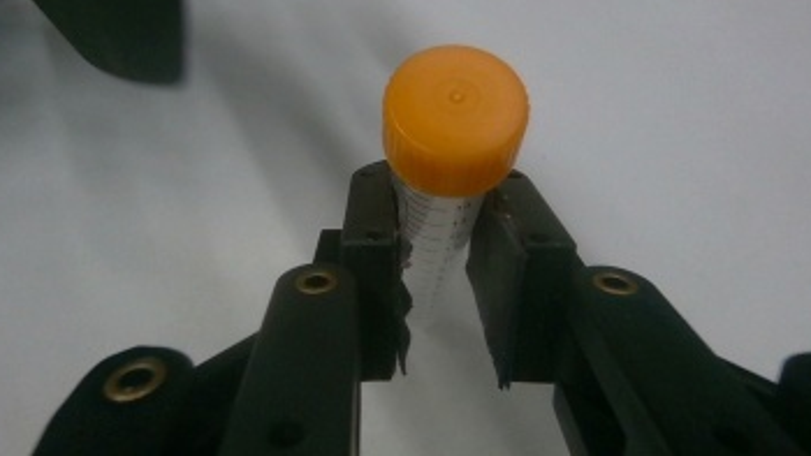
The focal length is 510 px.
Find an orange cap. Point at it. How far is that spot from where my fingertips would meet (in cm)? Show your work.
Where the fingertips would meet: at (426, 206), depth ≈ 11.2 cm
Orange cap: at (457, 107), depth ≈ 5.7 cm
Forward = object depth - fingertip depth = 5.7 - 11.2 = -5.5 cm
Right of the fingertips ≈ -0.1 cm
Down from the fingertips ≈ -1.4 cm
Distance = √(forward² + right² + down²) = √((-5.5)² + (-0.1)² + (-1.4)²) = 5.7 cm
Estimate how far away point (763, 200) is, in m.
0.220
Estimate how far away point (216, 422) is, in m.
0.062
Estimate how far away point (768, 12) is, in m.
0.291
